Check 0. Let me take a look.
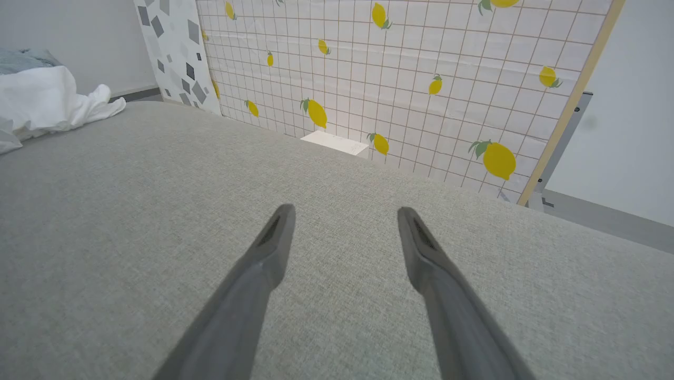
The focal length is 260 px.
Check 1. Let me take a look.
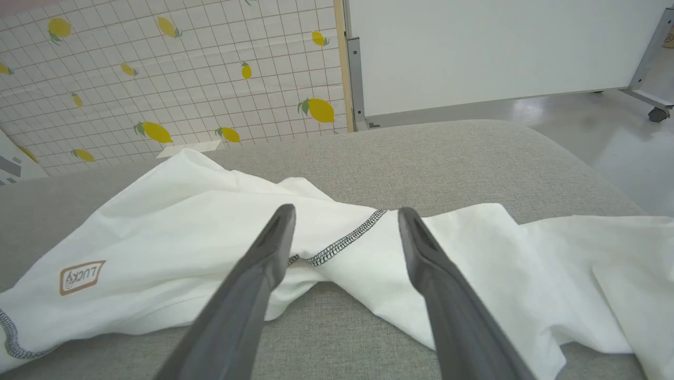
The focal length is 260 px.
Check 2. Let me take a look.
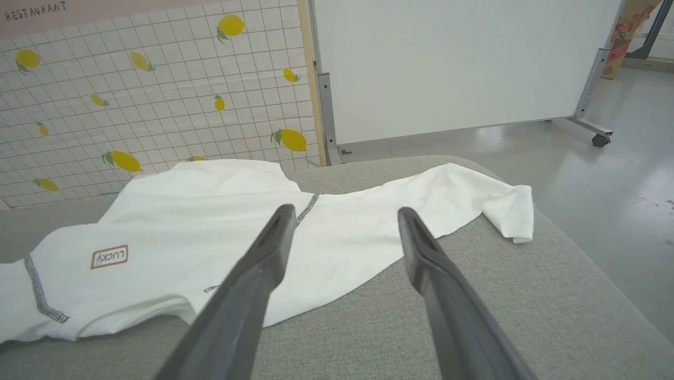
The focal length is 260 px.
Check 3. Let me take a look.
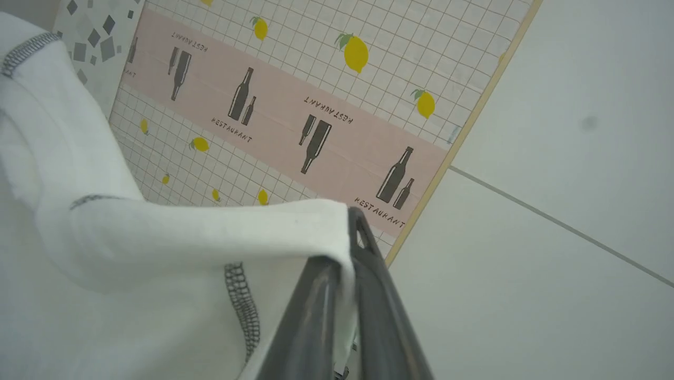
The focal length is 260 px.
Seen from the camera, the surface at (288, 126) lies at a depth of 33.7 inches.
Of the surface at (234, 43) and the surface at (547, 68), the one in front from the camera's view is the surface at (547, 68).
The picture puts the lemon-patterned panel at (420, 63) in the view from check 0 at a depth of 26.4 inches.
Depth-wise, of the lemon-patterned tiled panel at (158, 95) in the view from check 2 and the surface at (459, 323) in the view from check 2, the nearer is the surface at (459, 323) in the view from check 2.
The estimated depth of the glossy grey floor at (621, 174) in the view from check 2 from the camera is 36.5 inches.
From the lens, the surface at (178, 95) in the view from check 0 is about 53.6 inches away.
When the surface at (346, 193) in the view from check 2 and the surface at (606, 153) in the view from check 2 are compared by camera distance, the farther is the surface at (606, 153) in the view from check 2.
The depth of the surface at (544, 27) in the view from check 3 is 28.8 inches.
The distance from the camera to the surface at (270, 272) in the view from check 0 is 3.3 inches.
